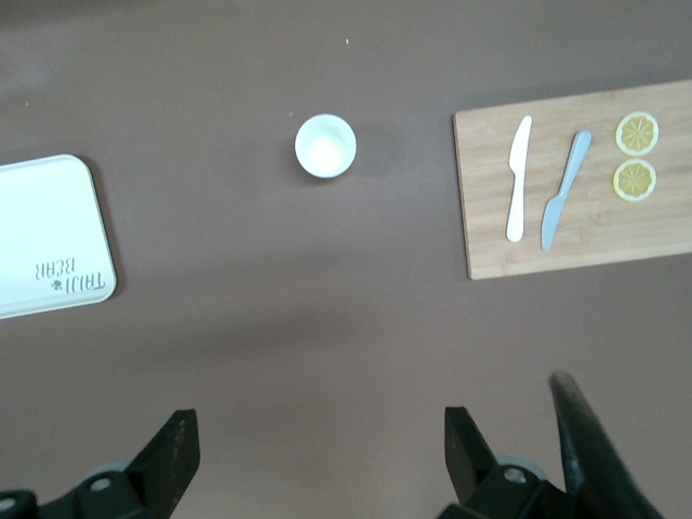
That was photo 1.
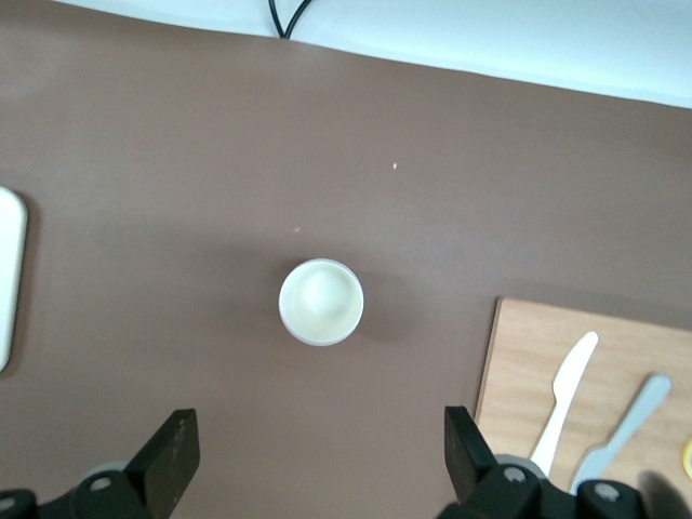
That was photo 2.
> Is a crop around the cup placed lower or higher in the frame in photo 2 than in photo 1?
lower
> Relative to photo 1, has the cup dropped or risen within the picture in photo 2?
dropped
